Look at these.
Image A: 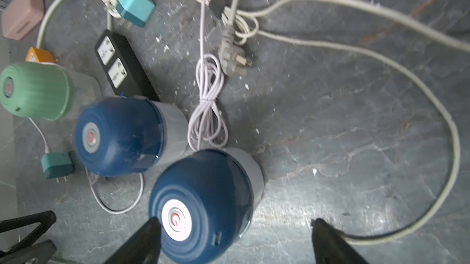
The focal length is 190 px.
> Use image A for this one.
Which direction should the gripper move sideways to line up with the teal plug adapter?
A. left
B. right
A
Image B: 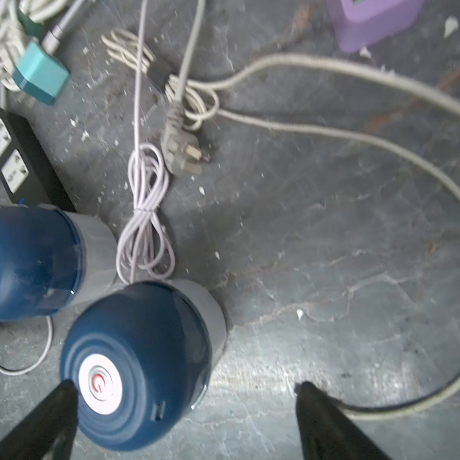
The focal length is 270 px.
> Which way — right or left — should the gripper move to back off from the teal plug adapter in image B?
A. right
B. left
A
